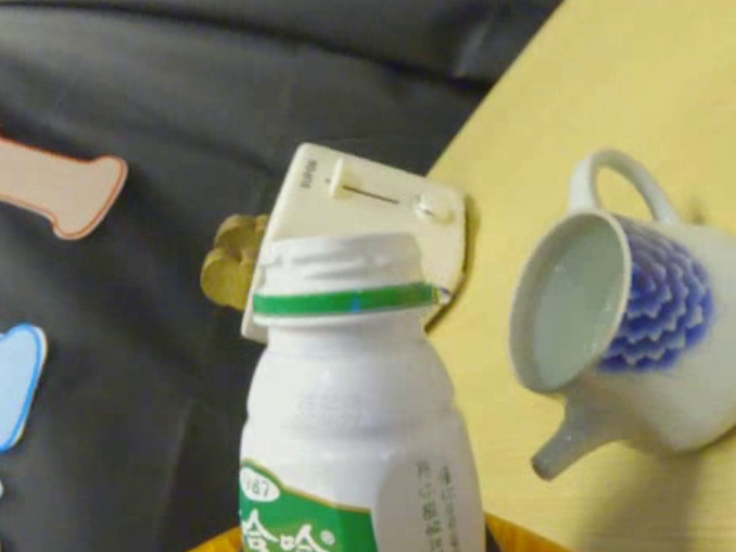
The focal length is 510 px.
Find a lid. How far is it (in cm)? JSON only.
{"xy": [324, 273], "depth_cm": 9.0}
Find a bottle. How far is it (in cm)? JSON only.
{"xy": [359, 508], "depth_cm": 8.3}
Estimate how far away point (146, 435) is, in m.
0.537
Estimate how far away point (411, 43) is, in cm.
66.9
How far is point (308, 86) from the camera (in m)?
0.647
